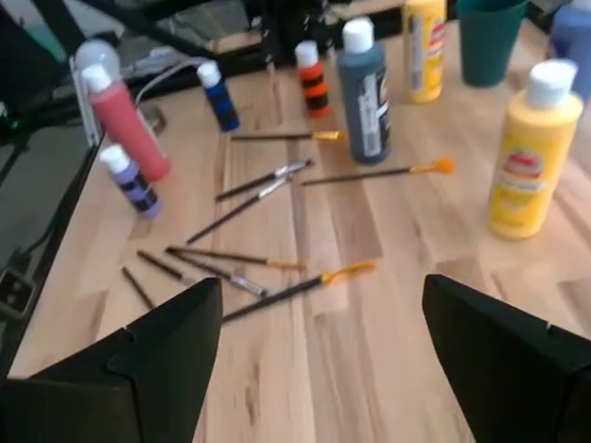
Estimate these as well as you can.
### If the camera panned right, would the small purple bottle seen at <124, 170>'s distance from the centre of the view grow?
a. no b. yes
b

### Does a rightward nudge carry the white cap seen at <550, 78> away from the centre or toward the centre of the image?
a. away from the centre b. toward the centre
a

### Would at least one of these be false in the camera view: 'the white cap seen at <550, 78> is left of the gripper', 'the gripper is right of the white cap seen at <550, 78>'?
a. no b. yes
b

### From the camera's view, to sweep the small purple bottle seen at <124, 170> away from the gripper, do you sweep to the left?
a. no b. yes
b

